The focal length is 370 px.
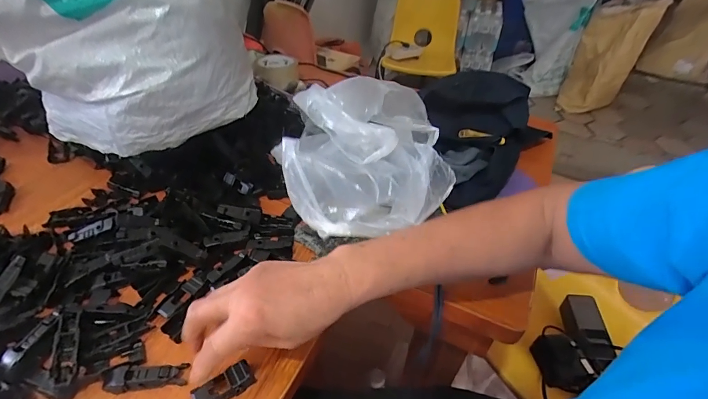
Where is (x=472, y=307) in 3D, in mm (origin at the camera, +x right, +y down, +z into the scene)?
(135, 123, 424)

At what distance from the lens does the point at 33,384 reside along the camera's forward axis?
337 millimetres

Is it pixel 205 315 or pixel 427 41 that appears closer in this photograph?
pixel 205 315

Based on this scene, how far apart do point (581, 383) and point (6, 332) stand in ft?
2.64

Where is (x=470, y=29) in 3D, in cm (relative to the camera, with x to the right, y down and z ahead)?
(76.4, -111.3, 242.5)

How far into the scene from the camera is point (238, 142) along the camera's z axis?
1.862ft

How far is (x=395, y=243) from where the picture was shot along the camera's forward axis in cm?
33.7

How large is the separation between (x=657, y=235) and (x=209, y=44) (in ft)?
1.58

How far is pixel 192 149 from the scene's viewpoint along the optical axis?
53.9cm

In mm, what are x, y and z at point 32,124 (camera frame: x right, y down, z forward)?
(-542, -125, 623)

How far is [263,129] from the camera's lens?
59.5 cm

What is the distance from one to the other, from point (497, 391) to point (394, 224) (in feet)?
2.51

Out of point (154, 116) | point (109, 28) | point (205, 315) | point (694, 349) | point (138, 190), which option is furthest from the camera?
point (138, 190)

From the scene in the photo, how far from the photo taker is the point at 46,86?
16.71 inches

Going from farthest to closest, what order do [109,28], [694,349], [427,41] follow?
[427,41] → [109,28] → [694,349]

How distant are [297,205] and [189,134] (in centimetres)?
23.4

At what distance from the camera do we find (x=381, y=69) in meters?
1.97

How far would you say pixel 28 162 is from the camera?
1.855 feet

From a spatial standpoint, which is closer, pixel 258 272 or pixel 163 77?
pixel 258 272

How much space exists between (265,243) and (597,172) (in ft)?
6.09

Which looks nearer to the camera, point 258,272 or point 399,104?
point 258,272

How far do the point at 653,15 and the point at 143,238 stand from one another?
282.8 centimetres

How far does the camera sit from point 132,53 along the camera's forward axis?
0.41 meters
